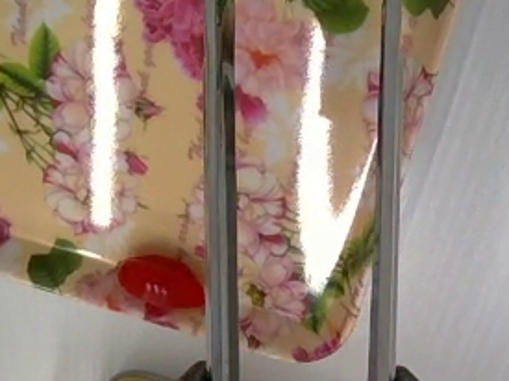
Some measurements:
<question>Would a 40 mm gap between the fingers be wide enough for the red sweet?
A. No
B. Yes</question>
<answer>B</answer>
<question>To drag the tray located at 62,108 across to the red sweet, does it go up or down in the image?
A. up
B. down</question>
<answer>B</answer>
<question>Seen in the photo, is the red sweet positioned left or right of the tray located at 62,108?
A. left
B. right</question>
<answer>B</answer>
